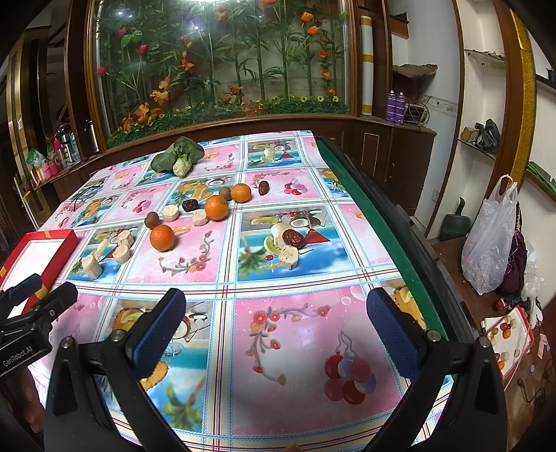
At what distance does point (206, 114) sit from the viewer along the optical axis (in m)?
1.151

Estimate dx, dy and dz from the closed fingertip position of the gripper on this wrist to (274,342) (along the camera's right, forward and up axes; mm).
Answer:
(-2, 25, -54)

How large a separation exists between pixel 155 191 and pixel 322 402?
1.460 feet

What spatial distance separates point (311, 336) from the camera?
157 millimetres

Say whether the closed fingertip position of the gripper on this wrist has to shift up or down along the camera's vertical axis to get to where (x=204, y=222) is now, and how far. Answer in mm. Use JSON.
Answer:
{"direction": "up", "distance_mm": 46}

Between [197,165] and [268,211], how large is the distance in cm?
28.2

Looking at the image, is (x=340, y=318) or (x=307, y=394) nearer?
(x=307, y=394)

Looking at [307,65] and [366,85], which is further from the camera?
[366,85]

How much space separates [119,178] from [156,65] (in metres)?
1.011

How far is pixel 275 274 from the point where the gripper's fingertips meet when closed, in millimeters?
84

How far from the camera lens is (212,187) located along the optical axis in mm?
379

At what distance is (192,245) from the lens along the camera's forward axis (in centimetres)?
25.4

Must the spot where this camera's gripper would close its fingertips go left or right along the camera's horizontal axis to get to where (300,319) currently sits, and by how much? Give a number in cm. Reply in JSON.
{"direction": "right", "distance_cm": 2.1}

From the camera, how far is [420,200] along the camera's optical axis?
135.2cm

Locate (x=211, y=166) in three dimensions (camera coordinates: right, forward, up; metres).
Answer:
(-0.148, 0.470, 0.147)

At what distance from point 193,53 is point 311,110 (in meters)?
0.822

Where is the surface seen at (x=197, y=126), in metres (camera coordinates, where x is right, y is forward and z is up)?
(-0.465, 1.108, 0.614)

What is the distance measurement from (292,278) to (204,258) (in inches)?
4.03

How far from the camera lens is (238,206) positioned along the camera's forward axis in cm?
32.0

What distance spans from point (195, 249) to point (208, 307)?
88mm

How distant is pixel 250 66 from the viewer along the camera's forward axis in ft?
3.311

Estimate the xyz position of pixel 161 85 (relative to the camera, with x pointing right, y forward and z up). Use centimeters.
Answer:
(-69.8, 95.0, 88.3)

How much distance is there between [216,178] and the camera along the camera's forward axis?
0.409 m

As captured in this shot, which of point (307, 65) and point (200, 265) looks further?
point (307, 65)

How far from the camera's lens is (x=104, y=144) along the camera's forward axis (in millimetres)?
1078

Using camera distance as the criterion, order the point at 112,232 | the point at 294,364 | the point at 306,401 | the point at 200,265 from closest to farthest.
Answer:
the point at 306,401, the point at 294,364, the point at 200,265, the point at 112,232

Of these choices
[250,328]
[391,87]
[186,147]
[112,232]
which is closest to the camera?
[250,328]
